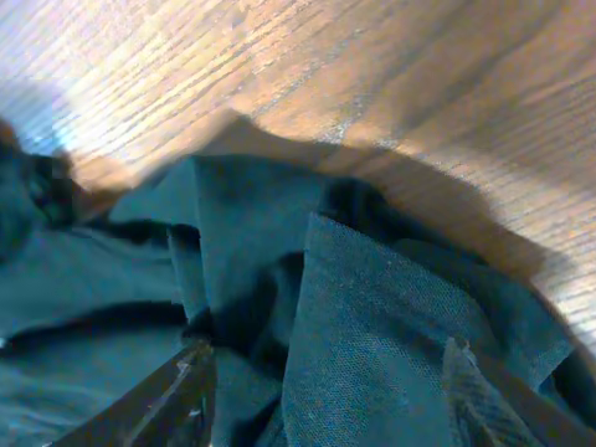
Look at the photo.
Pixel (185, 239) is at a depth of 20.8 cm.
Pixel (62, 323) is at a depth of 25.7 cm.
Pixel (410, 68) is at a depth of 17.3 cm.
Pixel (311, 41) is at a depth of 19.2 cm.
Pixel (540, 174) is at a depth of 15.4 cm.
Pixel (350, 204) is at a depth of 17.4 cm.
